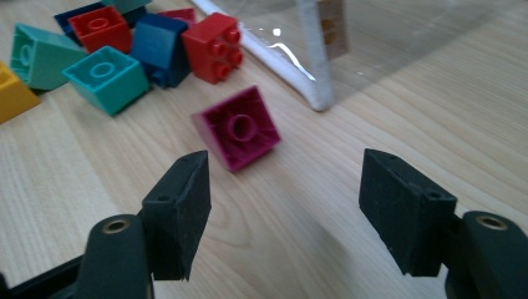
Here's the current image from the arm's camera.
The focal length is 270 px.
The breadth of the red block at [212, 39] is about 0.033 meters.
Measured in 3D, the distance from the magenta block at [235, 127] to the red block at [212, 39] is 0.059 meters.
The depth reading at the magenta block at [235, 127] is 0.138 meters.
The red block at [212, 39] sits 0.158 meters from the camera.
